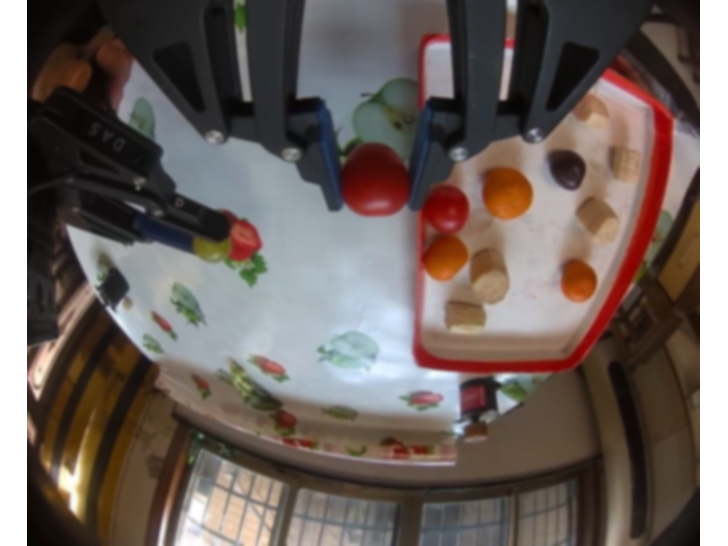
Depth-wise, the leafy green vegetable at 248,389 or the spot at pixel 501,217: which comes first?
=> spot at pixel 501,217
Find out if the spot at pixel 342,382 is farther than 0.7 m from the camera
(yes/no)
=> no
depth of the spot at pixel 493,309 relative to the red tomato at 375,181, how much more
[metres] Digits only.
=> 0.14
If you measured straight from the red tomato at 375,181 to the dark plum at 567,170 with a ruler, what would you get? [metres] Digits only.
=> 0.13
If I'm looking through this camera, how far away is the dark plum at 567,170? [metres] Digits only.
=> 0.13
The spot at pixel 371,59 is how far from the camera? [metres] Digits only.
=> 0.12
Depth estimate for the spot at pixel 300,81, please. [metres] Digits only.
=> 0.14
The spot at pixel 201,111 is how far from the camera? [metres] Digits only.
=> 0.05
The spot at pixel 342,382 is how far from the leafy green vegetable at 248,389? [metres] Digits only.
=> 0.23
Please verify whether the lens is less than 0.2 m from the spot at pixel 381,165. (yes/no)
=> yes
